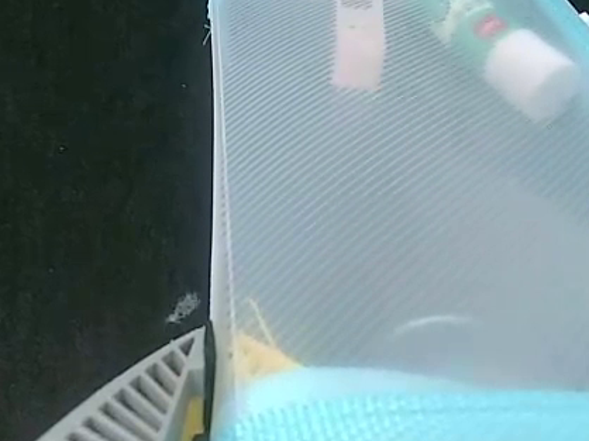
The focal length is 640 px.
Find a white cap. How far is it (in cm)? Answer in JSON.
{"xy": [533, 75], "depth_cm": 21.8}
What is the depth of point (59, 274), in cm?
25.1
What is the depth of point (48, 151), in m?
0.24
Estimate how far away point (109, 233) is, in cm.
25.0
